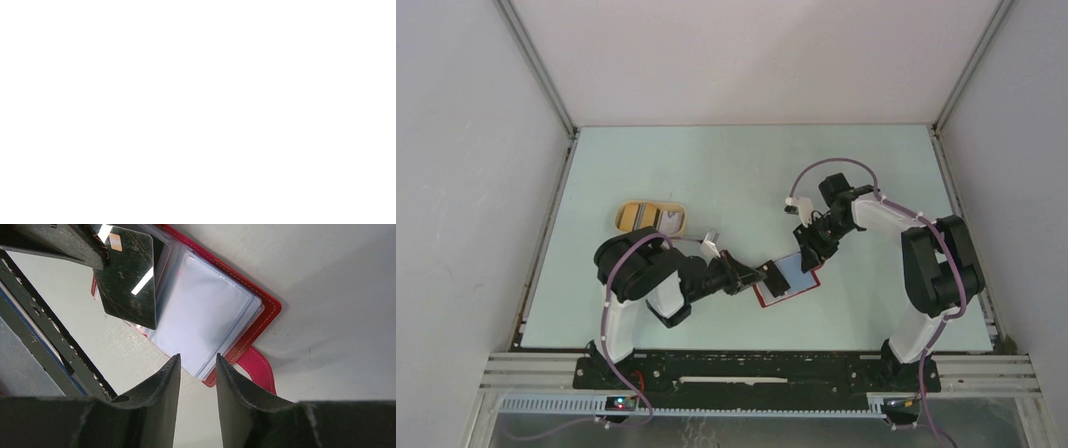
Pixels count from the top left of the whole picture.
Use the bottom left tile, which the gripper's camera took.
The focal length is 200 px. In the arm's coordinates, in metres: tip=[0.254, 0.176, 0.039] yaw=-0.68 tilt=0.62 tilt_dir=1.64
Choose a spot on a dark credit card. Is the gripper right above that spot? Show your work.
Dark credit card: pixel (128, 275)
Going straight down, the gripper lands at: (207, 348)
Offset right in the picture ≈ -0.057 m
Offset up in the picture ≈ 0.055 m
Picture right, in the arm's axes = (cos(yaw), sin(yaw)) = (cos(-0.68), sin(-0.68)) = (0.778, -0.629)
Picture up, in the arm's axes = (-sin(yaw), cos(yaw)) = (0.629, 0.778)
Move = offset right × picture right + offset up × picture up = -0.057 × (0.778, -0.629) + 0.055 × (0.629, 0.778) = (-0.010, 0.079) m
Target = tip + move = (0.254, 0.176) + (-0.010, 0.079) = (0.244, 0.255) m
Length of the move = √((-0.010)² + 0.079²) = 0.080 m
Lined up (within 0.02 m)? 0.080 ≥ 0.02, so no
